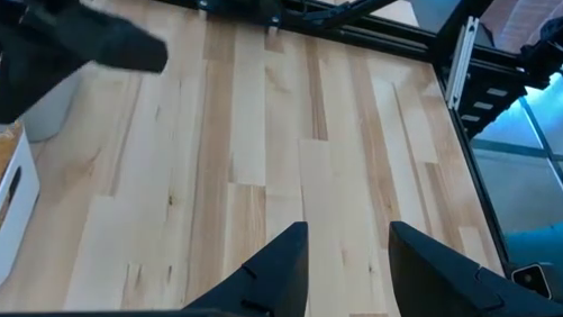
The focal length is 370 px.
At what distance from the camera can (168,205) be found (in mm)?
390

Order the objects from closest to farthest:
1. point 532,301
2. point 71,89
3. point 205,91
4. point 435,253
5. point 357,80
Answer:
point 532,301
point 435,253
point 71,89
point 205,91
point 357,80

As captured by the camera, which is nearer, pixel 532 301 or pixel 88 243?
pixel 532 301

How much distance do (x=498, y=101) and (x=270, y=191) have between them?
0.60m

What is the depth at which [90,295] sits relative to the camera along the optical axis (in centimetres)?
32.6

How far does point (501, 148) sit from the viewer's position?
2025 millimetres

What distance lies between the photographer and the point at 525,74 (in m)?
0.71

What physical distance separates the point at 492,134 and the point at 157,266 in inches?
87.54

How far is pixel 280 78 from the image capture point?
0.54 m

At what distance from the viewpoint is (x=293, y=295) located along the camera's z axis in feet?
0.25

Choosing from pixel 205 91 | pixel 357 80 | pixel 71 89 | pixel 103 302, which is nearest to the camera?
pixel 103 302

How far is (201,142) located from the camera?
443 millimetres

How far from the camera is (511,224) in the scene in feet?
5.61

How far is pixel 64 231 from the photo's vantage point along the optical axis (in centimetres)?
35.0

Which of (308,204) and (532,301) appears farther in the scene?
(308,204)

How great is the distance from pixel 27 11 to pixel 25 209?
19.2 cm

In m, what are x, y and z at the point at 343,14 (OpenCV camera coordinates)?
(0.101, -0.233, 0.590)

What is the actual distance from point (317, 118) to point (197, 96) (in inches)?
6.43

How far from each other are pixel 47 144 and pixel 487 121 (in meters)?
0.82

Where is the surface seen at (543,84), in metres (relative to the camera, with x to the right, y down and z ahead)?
(0.559, -0.158, 0.730)

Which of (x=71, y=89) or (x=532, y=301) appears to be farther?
(x=71, y=89)

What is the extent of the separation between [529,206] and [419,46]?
5.411 feet

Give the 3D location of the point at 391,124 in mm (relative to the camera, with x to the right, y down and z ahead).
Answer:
(171, -53, 552)
